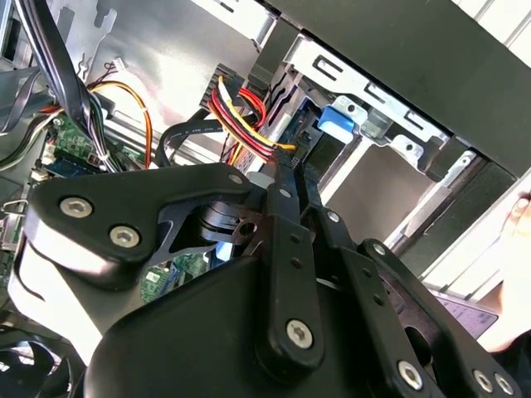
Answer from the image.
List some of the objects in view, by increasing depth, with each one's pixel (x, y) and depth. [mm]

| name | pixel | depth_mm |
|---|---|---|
| metal drive bracket | [328, 70] | 130 |
| blue plastic latch | [332, 123] | 146 |
| black cable bundle | [51, 55] | 162 |
| orange wire | [245, 93] | 184 |
| black cable bundle | [21, 99] | 206 |
| orange wire | [148, 124] | 280 |
| black cable bundle | [17, 152] | 291 |
| green circuit board | [69, 139] | 293 |
| green circuit board | [194, 264] | 359 |
| green circuit board | [153, 283] | 373 |

